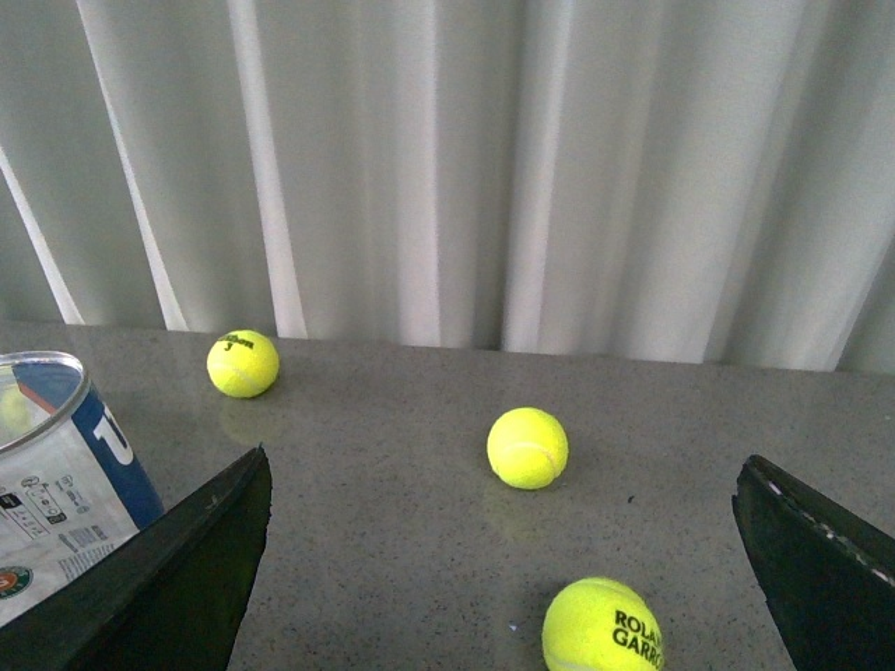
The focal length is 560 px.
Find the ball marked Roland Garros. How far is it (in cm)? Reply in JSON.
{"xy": [604, 629], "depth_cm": 29.5}
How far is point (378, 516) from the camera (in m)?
0.448
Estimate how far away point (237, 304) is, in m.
0.716
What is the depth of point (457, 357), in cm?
66.1
